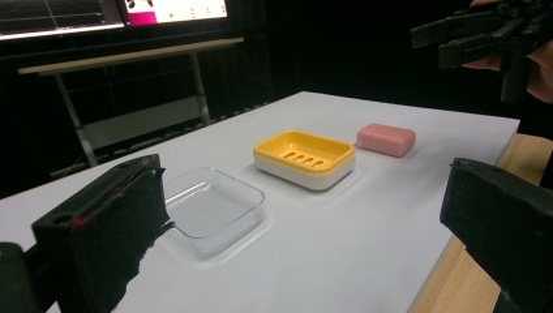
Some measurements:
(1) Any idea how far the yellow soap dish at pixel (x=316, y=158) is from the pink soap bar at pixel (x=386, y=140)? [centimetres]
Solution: 11
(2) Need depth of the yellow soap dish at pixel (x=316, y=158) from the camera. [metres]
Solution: 0.42
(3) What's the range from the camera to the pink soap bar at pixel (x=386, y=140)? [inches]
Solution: 17
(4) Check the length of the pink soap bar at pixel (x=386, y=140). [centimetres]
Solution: 8
